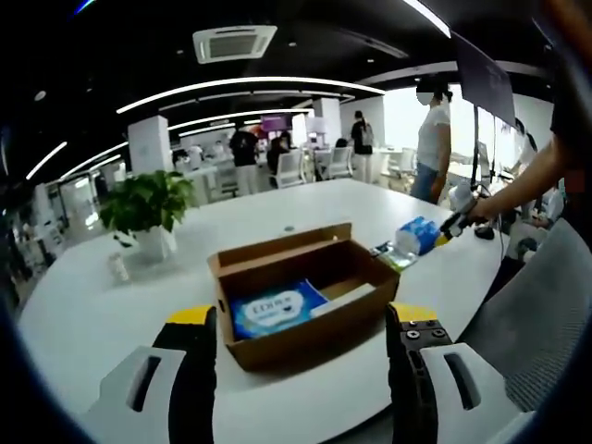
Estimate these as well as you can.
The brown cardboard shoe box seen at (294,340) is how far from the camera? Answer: Roughly 237 mm from the viewpoint.
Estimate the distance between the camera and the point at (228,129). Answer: Depth: 6053 mm.
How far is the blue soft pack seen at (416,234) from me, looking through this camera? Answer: Close to 476 mm.
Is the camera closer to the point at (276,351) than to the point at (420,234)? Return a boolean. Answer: true
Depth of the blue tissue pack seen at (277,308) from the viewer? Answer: Looks like 323 mm.
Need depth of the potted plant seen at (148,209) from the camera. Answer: Maybe 449 mm.
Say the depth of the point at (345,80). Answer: Depth: 4641 mm.
